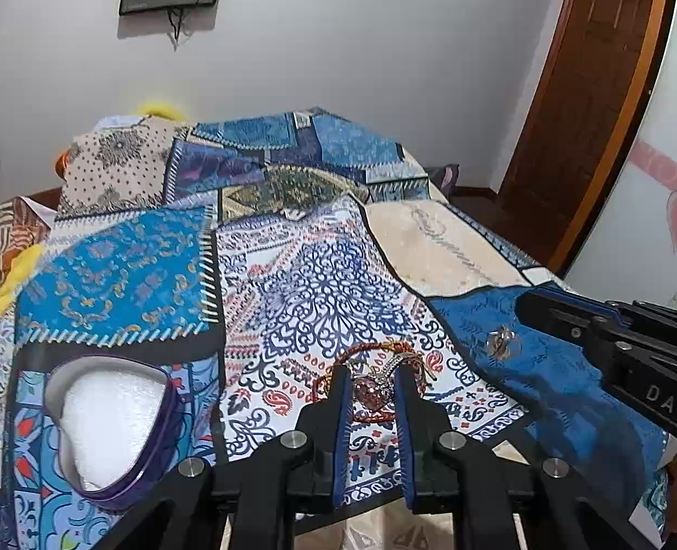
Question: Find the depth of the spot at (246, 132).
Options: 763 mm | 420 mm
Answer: 763 mm

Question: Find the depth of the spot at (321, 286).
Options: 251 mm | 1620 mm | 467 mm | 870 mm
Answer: 251 mm

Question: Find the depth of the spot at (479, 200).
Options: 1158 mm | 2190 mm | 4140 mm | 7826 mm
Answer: 2190 mm

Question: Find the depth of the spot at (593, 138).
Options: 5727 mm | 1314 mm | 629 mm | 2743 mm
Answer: 1314 mm

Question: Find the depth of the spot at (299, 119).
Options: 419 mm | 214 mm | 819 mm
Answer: 819 mm

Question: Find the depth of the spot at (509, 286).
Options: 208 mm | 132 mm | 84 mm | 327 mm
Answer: 327 mm

